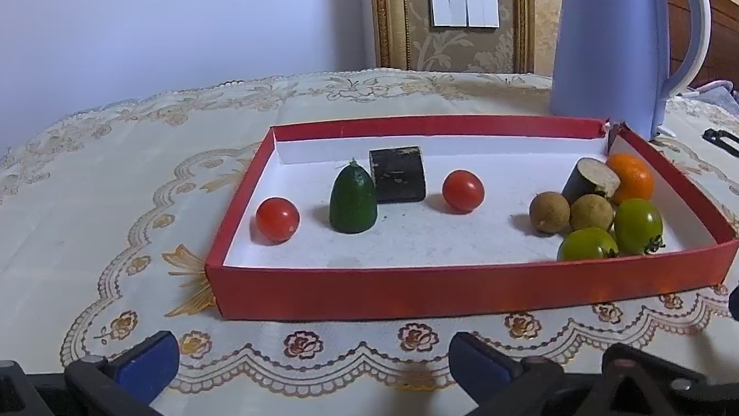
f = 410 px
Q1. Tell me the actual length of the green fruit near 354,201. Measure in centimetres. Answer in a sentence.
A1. The span of the green fruit near 354,201 along its longest direction is 4.4 centimeters.

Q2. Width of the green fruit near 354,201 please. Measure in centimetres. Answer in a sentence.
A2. The span of the green fruit near 354,201 from edge to edge is 2.7 centimeters.

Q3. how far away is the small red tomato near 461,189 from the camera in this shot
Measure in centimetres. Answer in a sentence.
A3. Relative to the camera, the small red tomato near 461,189 sits at a depth of 24.6 centimeters.

